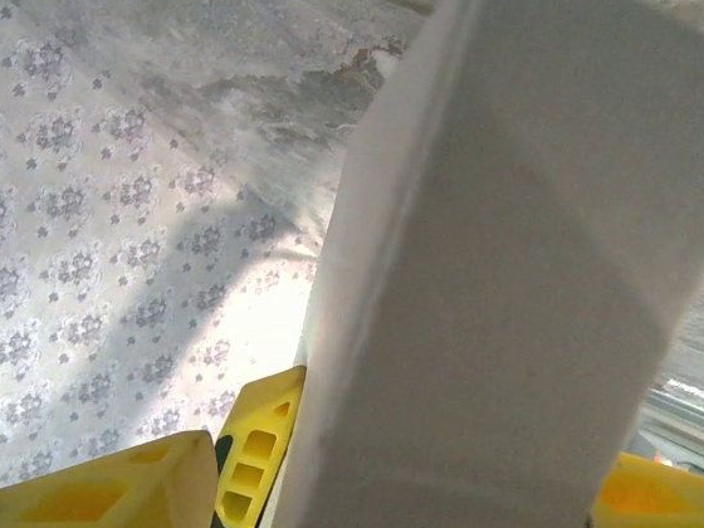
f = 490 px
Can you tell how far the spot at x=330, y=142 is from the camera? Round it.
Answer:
Roughly 30 centimetres.
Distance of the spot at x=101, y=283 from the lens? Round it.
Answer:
It's roughly 67 centimetres from the lens.
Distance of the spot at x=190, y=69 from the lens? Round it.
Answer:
Around 34 centimetres.
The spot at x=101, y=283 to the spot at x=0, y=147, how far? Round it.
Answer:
It's about 20 centimetres.
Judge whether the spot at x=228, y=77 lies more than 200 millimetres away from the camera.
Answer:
Yes.
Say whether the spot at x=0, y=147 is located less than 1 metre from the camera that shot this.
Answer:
Yes.
